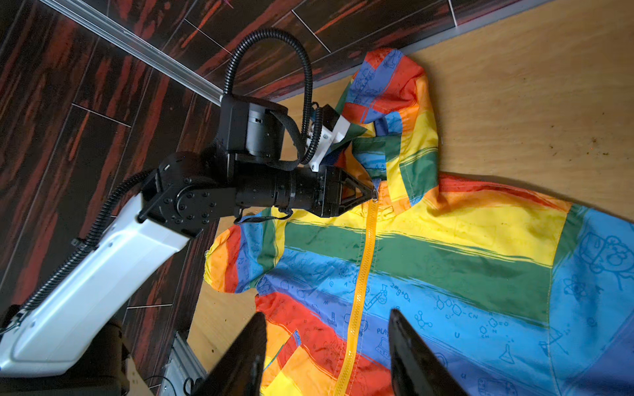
In this image, the depth of point (430, 87) is roughly 346 millimeters.
The range from the camera to point (355, 189) is 310 millimeters.
When point (543, 316) and point (336, 72) are compared by camera distance, the farther is point (336, 72).
Point (131, 127) sits 610 millimeters from the camera.
Along the viewing axis, point (447, 245) lies beyond point (119, 246) by 67 millimeters.
